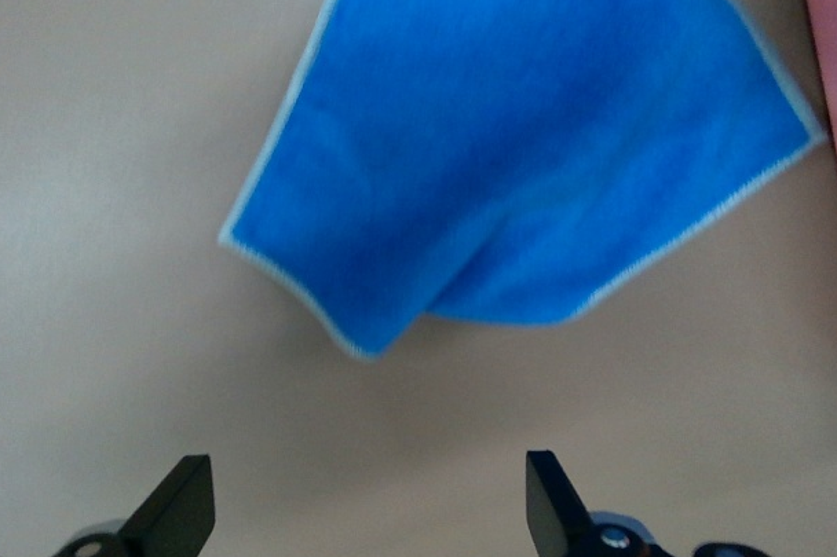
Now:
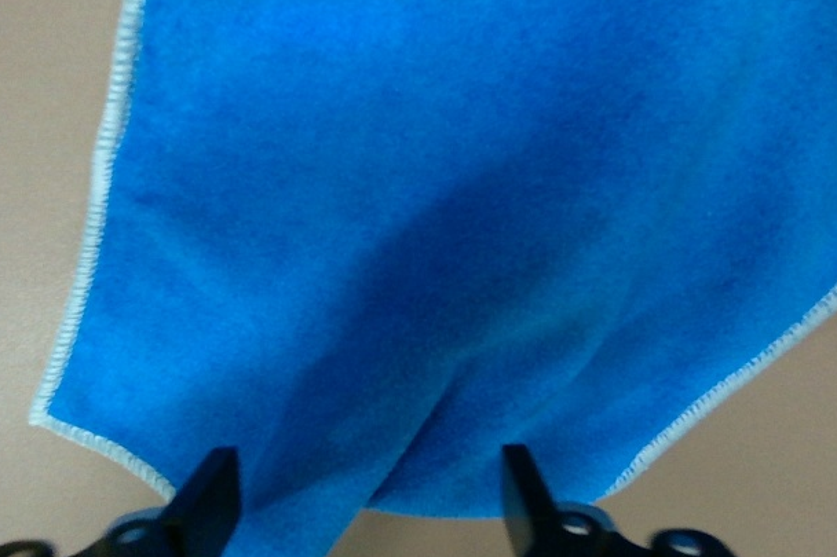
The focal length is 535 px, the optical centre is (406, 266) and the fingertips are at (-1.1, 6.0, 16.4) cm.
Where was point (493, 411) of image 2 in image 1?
[512, 255]
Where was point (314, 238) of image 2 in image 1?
[417, 139]
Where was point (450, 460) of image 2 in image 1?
[482, 283]
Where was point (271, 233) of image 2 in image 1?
[391, 133]
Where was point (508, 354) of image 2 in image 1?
[527, 218]
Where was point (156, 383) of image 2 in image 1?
[301, 222]
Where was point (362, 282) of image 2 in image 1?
[444, 167]
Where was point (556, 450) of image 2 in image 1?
[544, 286]
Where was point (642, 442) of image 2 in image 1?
[596, 286]
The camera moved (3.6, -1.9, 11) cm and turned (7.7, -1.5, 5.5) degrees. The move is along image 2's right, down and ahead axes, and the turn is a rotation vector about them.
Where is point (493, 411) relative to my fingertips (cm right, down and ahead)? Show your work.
Same point in image 1: (512, 255)
Lens distortion: small
With the camera's turn undone = (512, 255) rotated by (-7.7, 1.5, -5.5) degrees = (529, 316)
Shift in y = 316 - 411 = -95 px
Pixels from centre = 316 - 266 = 50 px
Depth = (focal length × move down - pixels from centre × move ahead) / shift = (535 × (-1.9) - 50 × 11) / (-95) = (-1016.5 - 550) / (-95) = -1566.5 / (-95) = 16.5 cm
Right of the camera = (x - centre x) × depth / focal length = (493 - 406) × 16.5 / 535 = 2.7 cm
Down from the camera = (y - centre y) × depth / focal length = (411 - 266) × 16.5 / 535 = 4.5 cm
Offset = (right, down, depth) - fingertips = (2.7, 4.5, 16.5) - (-1.1, 6.0, 16.4) = (3.8, -1.5, 0.1) cm
Between the fingers? maybe
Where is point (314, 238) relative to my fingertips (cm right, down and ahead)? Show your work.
Same point in image 1: (417, 139)
Lens distortion: small
With the camera's turn undone = (417, 139) rotated by (-7.7, 1.5, -5.5) degrees = (422, 212)
Shift in x = 422 - 314 = 108 px
Pixels from centre = 422 - 406 = 16 px
Depth = (focal length × move right - pixels from centre × move ahead) / shift = (535 × 3.6 - 16 × 11) / 108 = (1926 - 176) / 108 = 1750 / 108 = 16.2 cm
Right of the camera = (x - centre x) × depth / focal length = (314 - 406) × 16.2 / 535 = -2.8 cm
Down from the camera = (y - centre y) × depth / focal length = (238 - 266) × 16.2 / 535 = -0.8 cm
Offset = (right, down, depth) - fingertips = (-2.8, -0.8, 16.2) - (-1.1, 6.0, 16.4) = (-1.7, -6.8, -0.2) cm
Between the fingers? no
